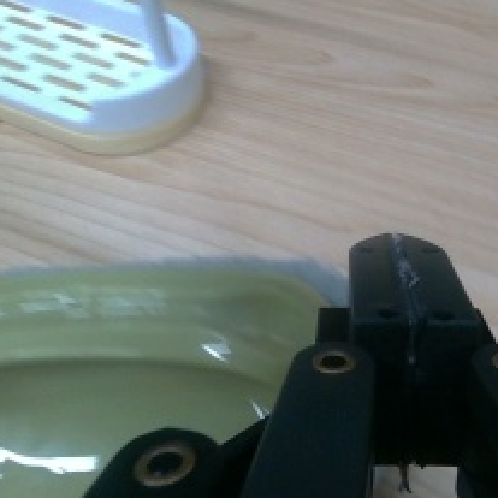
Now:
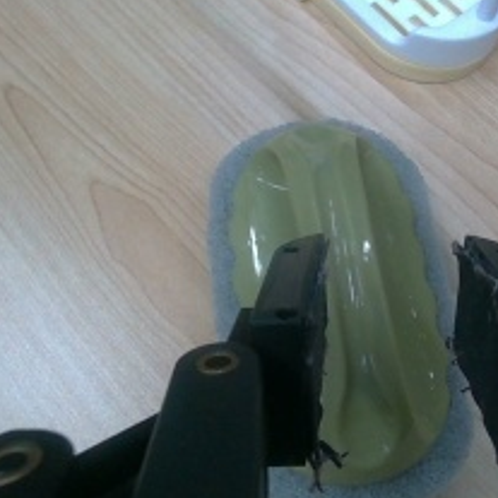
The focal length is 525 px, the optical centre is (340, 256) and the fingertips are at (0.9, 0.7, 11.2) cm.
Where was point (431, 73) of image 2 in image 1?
[142, 138]
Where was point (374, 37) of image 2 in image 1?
[65, 125]
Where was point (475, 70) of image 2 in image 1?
[193, 125]
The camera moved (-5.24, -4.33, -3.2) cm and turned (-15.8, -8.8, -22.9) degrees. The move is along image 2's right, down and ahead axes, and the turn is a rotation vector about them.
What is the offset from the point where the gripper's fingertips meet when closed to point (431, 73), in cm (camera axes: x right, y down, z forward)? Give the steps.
In image 1: (142, 138)
Lens distortion: small
Corrected for the turn = (142, 138) rotated by (15.8, 8.8, 22.9) degrees = (305, -78)
Disparity in y = -78 - 73 = -151 px
Pixels from centre = -78 - 256 = -334 px
Depth = (focal length × move down - pixels from centre × move ahead) / disparity = (525 × (-4.33) - (-334) × (-3.2)) / (-151) = (-2273.25 - 1068.8) / (-151) = -3342.05 / (-151) = 22.1 cm
Right of the camera = (x - centre x) × depth / focal length = (431 - 340) × 22.1 / 525 = 3.8 cm
Down from the camera = (y - centre y) × depth / focal length = (73 - 256) × 22.1 / 525 = -7.7 cm
Offset = (right, down, depth) - fingertips = (3.8, -7.7, 22.1) - (0.9, 0.7, 11.2) = (2.9, -8.4, 10.9) cm
Would the fingertips close on that exact spot? no
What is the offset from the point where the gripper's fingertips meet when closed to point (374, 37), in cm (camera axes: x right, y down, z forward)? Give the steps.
In image 1: (65, 125)
Lens distortion: small
Corrected for the turn = (65, 125) rotated by (15.8, 8.8, 22.9) degrees = (235, -121)
Disparity in y = -121 - 37 = -158 px
Pixels from centre = -121 - 256 = -377 px
Depth = (focal length × move down - pixels from centre × move ahead) / disparity = (525 × (-4.33) - (-377) × (-3.2)) / (-158) = (-2273.25 - 1206.4) / (-158) = -3479.65 / (-158) = 22.0 cm
Right of the camera = (x - centre x) × depth / focal length = (374 - 340) × 22.0 / 525 = 1.4 cm
Down from the camera = (y - centre y) × depth / focal length = (37 - 256) × 22.0 / 525 = -9.2 cm
Offset = (right, down, depth) - fingertips = (1.4, -9.2, 22.0) - (0.9, 0.7, 11.2) = (0.5, -9.9, 10.8) cm
Would the fingertips close on that exact spot? no
